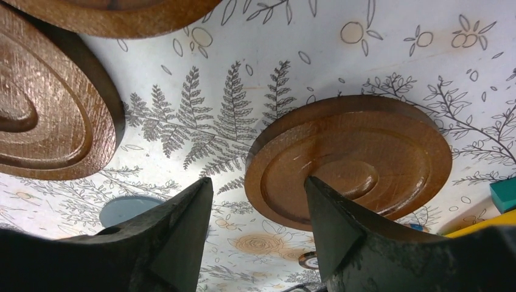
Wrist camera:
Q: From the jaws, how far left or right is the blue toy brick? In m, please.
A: 0.144 metres to the right
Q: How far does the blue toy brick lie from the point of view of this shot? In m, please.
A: roughly 0.154 metres
